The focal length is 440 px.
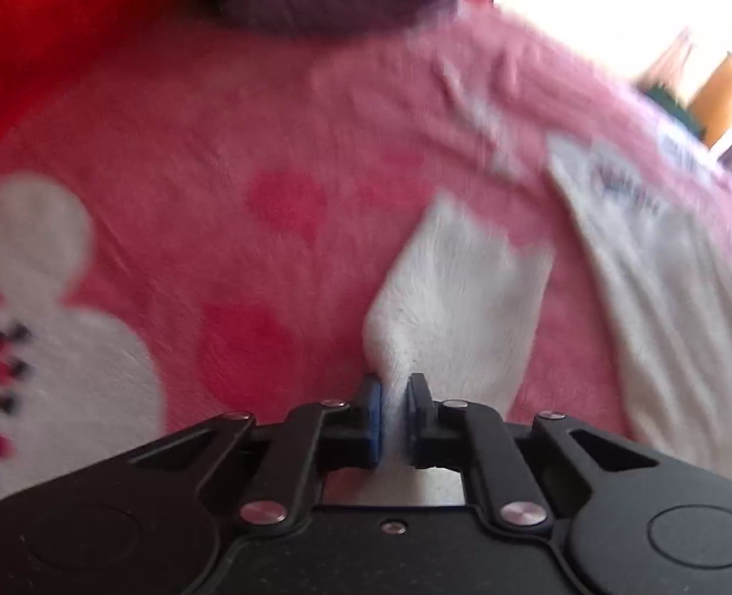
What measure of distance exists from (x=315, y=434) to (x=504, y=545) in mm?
48

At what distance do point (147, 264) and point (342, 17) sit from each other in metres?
0.286

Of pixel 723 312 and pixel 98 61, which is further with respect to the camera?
pixel 723 312

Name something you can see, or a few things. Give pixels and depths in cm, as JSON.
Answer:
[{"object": "white cloth", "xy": [686, 327], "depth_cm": 26.6}, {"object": "white garment", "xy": [451, 303], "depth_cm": 20.5}]

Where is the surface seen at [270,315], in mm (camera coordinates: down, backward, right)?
(7, -180, -40)

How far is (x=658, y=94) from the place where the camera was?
232.0 centimetres

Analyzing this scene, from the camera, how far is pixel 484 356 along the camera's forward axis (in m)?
0.195

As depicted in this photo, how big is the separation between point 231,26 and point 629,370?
0.392 metres

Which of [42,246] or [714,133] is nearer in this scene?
[42,246]

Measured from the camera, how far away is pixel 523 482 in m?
0.070

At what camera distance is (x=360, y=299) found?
19.9 centimetres

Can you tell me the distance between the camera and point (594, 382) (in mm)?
219

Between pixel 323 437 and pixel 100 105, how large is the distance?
0.775 feet

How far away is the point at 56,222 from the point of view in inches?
6.45

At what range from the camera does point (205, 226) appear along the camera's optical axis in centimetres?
19.2

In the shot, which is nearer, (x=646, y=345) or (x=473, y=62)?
(x=646, y=345)

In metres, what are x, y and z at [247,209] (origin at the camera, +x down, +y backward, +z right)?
(-0.042, -0.206, -0.058)

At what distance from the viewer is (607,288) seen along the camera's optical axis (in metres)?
0.261
